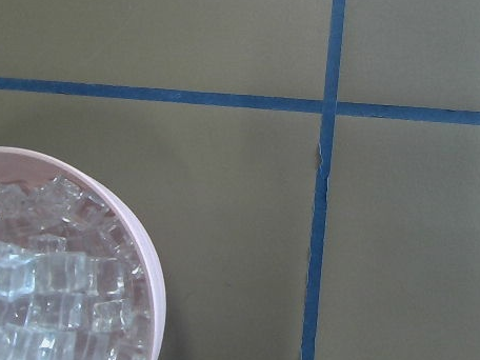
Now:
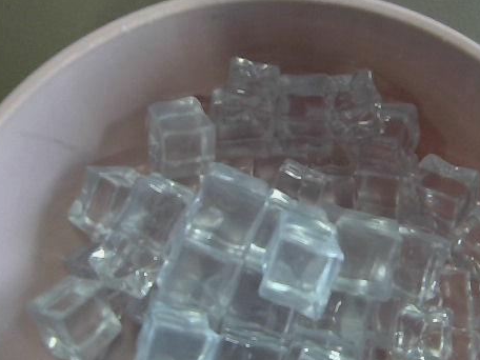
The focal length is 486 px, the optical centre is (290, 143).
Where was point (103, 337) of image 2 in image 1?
out of view
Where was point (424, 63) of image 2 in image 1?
[51, 167]
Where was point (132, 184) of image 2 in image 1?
out of view
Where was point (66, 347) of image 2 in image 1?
out of view
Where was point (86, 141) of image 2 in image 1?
out of view
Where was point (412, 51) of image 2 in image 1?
[39, 163]
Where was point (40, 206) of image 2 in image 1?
out of view
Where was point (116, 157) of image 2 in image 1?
out of view
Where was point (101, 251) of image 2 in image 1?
out of view
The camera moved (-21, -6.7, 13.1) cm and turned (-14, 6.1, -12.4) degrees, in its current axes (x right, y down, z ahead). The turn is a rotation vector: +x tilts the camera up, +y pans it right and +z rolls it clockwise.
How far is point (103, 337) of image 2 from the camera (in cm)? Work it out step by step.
Match in image 1: out of view, so can't triangulate
Estimated depth ≈ 17.8 cm
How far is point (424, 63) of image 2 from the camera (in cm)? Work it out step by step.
Match in image 1: (51, 167)
Lens distortion: small
Corrected for the turn = (51, 167) rotated by (14, -6.1, 12.4) degrees = (-12, -18)
Shift in x = -12 − 424 = -436 px
Pixels from centre = -12 − 290 = -302 px
Depth = (focal length × move right − pixels from centre × move ahead) / shift = (486 × (-21) − (-302) × 13.1) / (-436) = (-10206 − (-3956.2)) / (-436) = -6249.8 / (-436) = 14.3 cm
